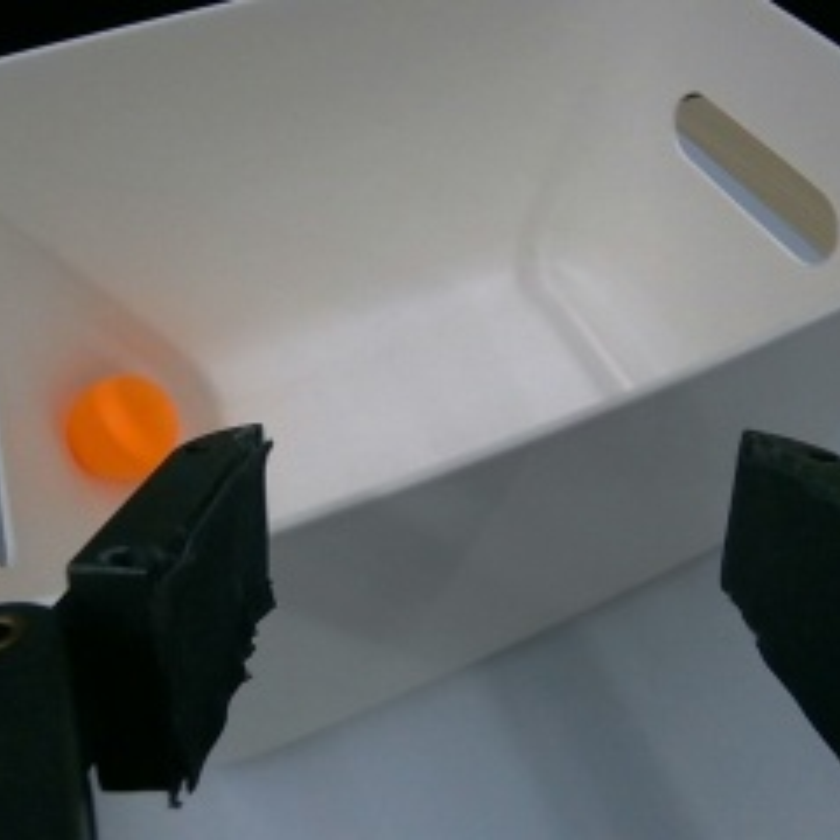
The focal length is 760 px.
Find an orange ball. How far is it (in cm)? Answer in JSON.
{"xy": [120, 425], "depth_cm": 26.3}
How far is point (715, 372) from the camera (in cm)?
15.2
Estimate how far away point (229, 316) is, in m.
0.323
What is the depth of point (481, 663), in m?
0.263
